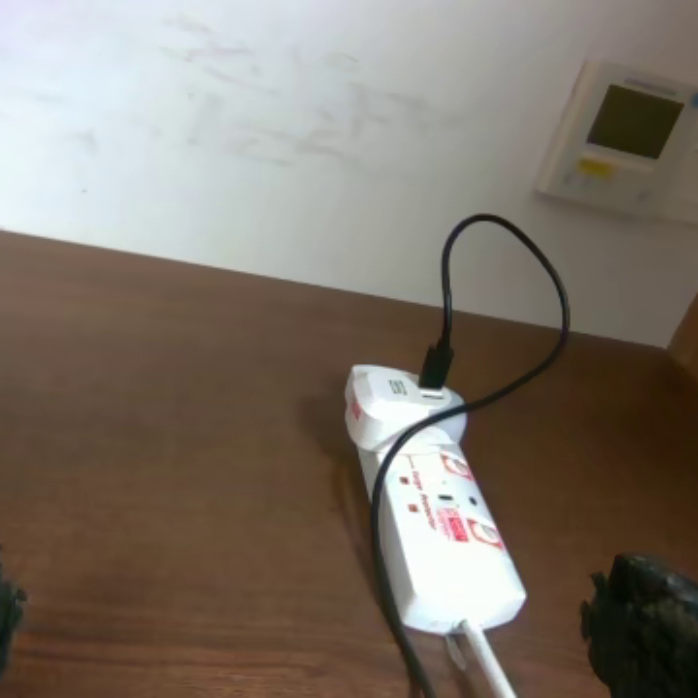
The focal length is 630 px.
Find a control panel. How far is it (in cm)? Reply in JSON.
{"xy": [633, 136], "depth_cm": 59.4}
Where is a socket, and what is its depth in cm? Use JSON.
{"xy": [439, 512], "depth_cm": 34.3}
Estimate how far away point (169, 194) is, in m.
0.583
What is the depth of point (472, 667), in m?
0.291
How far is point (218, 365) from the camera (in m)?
0.468
